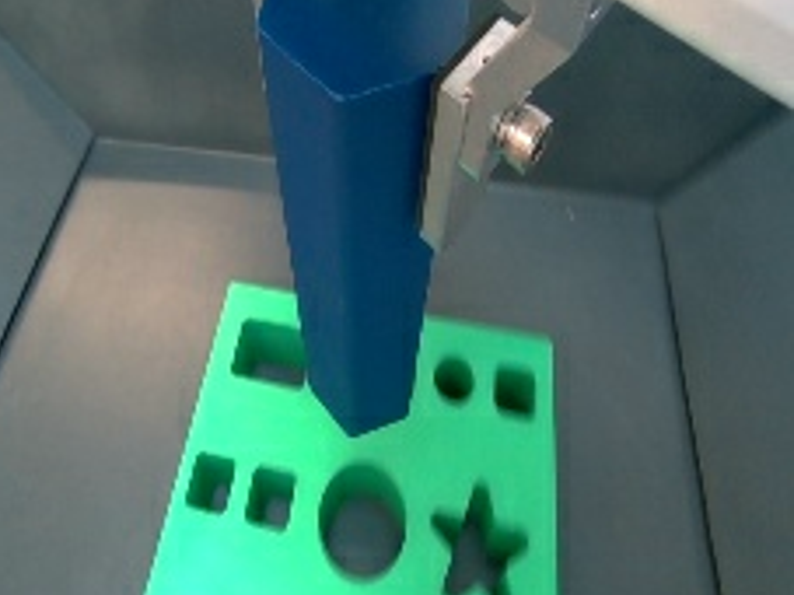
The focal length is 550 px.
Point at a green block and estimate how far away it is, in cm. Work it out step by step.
Position in the image: (257, 565)
Edges: (176, 490), (554, 490)
Apparent size = 554 − 176 = 378 px
Real size ≈ 23.2 cm
Depth = focal length × real size / apparent size = 550 × 23.2 / 378 = 33.8 cm
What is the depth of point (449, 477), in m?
0.334
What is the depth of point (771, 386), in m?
0.342
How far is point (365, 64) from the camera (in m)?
0.113
